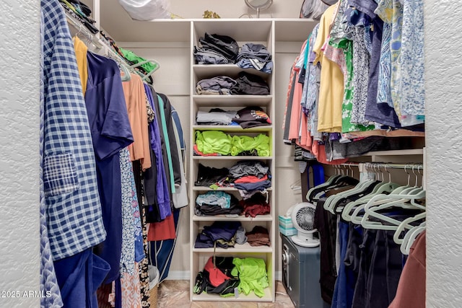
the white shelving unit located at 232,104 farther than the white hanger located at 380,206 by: 4 feet.
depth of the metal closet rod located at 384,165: 5 feet.
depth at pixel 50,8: 3 feet.
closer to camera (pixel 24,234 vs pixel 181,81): Pixel 24,234.
